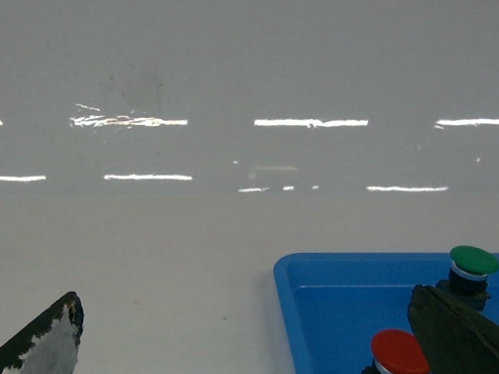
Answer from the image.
1. In the end effector's frame, where vertically is the red button seen at column 397, row 350 compared with the gripper's line of pointing?
138 millimeters down
2. Left or right: which way must the jaws travel to line up with the red button seen at column 397, row 350?
Right
3. How far does the hand have to reach forward to get level with the green button seen at column 471, row 259?
About 206 millimeters
4. By how much, and which way, is the green button seen at column 471, row 259 off to the side of the gripper?
216 millimeters right
5. gripper pushed 160 millimeters where it points... still short of the red button seen at column 397, row 350?
No
